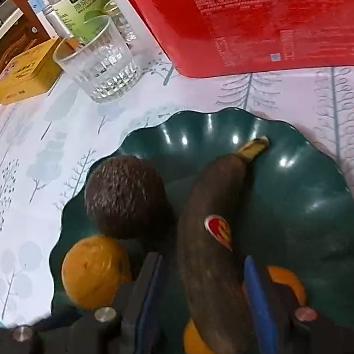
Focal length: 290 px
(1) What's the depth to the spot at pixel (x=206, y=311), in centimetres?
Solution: 13.0 centimetres.
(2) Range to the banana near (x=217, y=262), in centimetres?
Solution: 14.6 centimetres.
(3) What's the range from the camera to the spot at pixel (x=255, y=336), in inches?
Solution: 4.7 inches.
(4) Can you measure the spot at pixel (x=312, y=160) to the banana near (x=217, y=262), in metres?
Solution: 0.098 metres.
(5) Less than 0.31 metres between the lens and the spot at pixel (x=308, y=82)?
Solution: Yep.
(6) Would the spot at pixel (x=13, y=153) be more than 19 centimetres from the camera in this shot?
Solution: Yep.
